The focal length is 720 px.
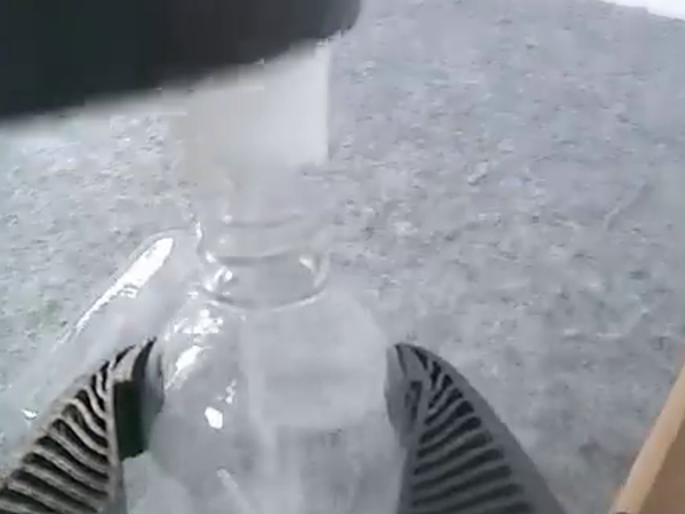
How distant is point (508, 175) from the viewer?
34.0 cm

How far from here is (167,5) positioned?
0.10 m

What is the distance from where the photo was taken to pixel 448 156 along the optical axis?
13.78 inches

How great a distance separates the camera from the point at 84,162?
359 millimetres

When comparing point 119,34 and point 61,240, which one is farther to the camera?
point 61,240

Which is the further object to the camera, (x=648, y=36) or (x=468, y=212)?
(x=648, y=36)

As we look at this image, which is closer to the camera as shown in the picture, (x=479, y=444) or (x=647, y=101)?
(x=479, y=444)

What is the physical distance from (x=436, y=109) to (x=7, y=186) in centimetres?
22.1

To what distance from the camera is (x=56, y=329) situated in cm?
29.0

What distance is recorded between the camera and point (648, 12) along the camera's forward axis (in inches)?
16.87

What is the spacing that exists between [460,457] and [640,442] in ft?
0.58

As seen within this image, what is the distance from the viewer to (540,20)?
0.43 metres

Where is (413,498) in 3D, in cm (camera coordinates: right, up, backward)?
(0.9, -3.0, -9.3)

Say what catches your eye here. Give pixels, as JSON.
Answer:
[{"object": "bottle", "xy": [260, 370]}]

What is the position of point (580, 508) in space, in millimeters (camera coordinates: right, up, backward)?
(74, -79, -236)

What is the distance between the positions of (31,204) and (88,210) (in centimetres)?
3.0

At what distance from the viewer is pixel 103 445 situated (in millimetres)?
95

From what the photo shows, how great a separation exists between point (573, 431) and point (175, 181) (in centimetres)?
20.7
